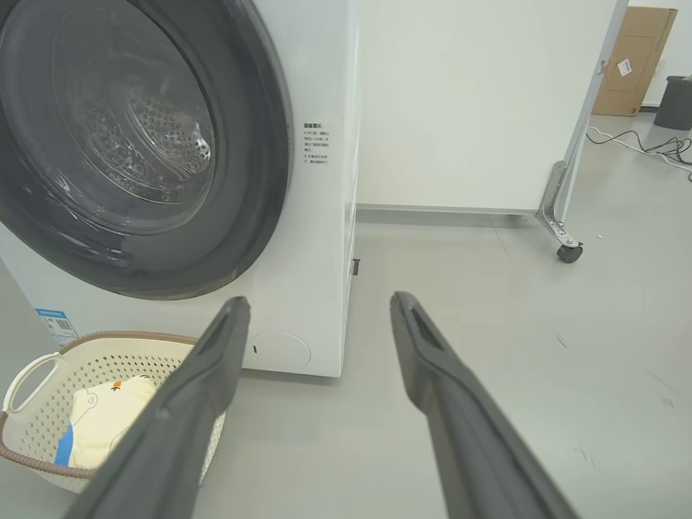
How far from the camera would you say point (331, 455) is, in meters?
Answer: 0.560
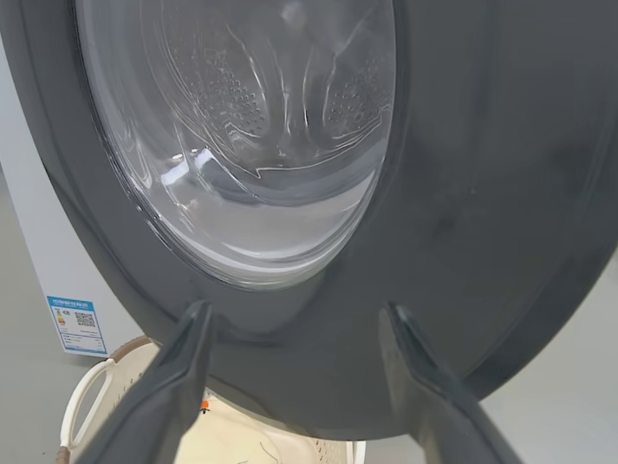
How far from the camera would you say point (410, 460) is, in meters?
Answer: 0.554
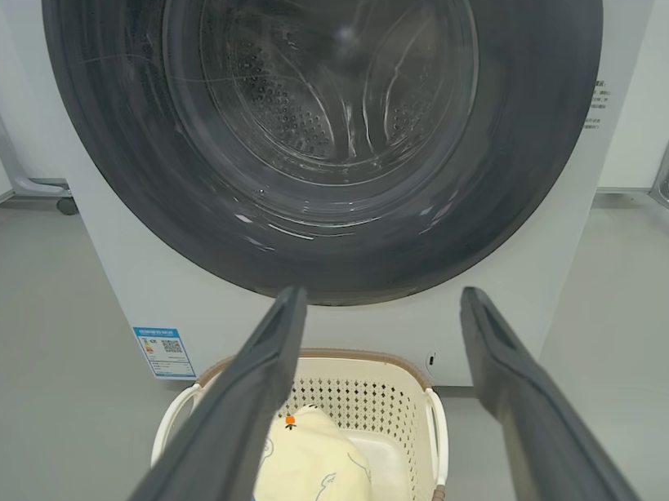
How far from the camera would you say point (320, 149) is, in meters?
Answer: 0.457
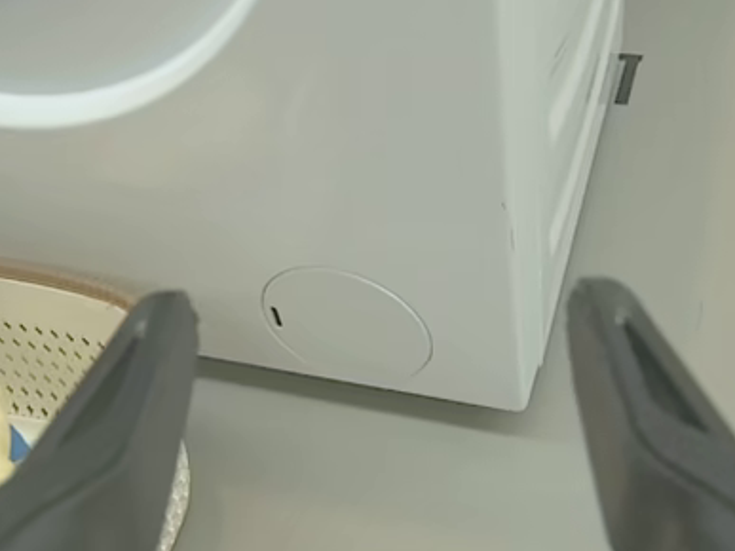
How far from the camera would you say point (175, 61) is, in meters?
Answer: 0.466
